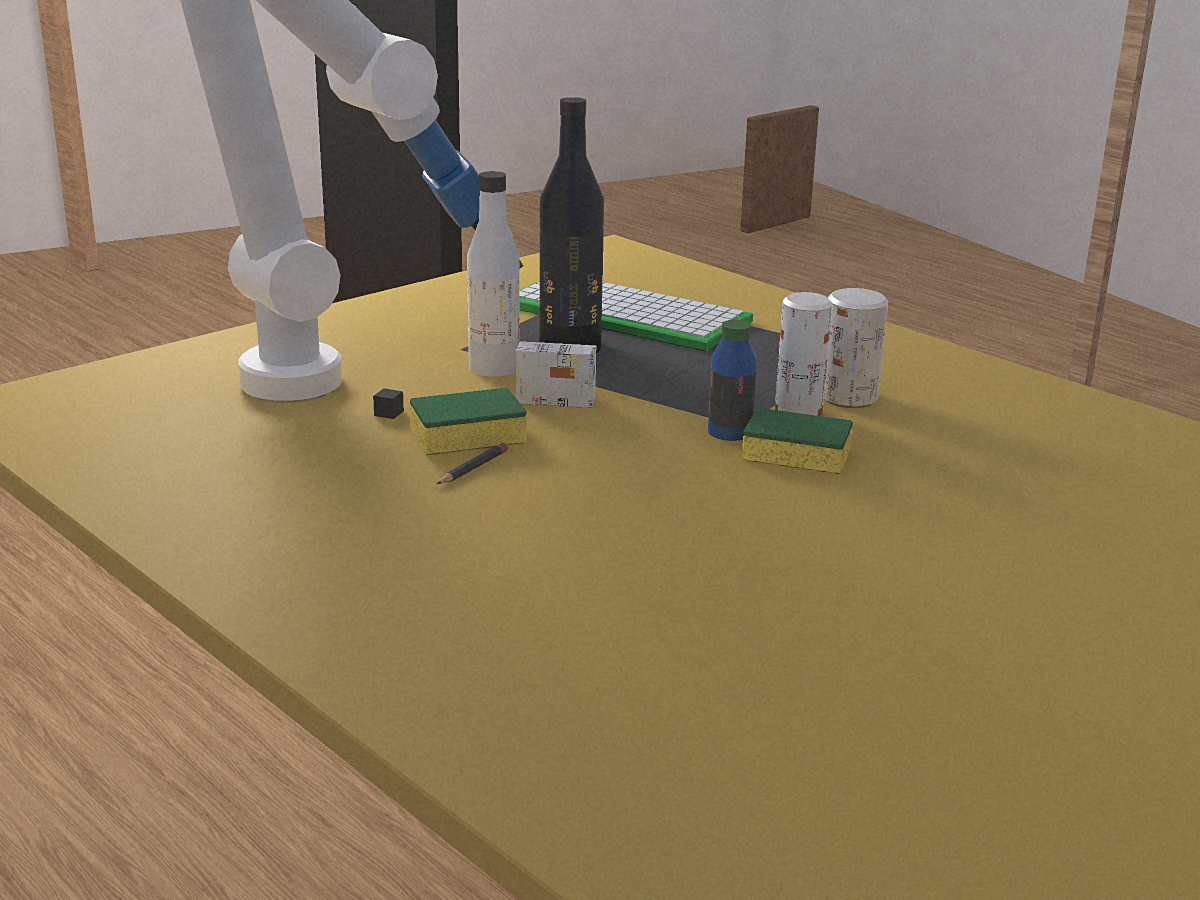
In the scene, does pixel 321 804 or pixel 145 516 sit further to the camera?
pixel 321 804

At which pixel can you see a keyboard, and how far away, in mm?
[654, 315], 1895 mm

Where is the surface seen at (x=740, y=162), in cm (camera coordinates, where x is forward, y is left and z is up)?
(590.4, -55.5, 113.7)

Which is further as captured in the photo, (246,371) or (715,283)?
(715,283)

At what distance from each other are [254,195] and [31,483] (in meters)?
0.373

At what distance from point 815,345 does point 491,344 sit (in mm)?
377

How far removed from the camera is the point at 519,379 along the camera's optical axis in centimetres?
165.3

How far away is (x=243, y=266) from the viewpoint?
1.629 metres

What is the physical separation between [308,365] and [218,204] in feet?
11.441

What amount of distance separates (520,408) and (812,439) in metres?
0.304

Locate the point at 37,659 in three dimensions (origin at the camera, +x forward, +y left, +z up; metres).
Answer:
(2.569, 0.968, -0.360)

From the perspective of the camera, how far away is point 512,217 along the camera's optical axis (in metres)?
5.169

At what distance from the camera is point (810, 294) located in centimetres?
161.5

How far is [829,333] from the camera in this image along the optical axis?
160.7 cm

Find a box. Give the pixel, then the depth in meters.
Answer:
(556, 374), 1.646 meters

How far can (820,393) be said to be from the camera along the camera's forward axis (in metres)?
1.627

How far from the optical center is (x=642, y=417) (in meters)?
1.638

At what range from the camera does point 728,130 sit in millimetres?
5820

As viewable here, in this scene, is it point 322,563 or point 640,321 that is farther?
point 640,321
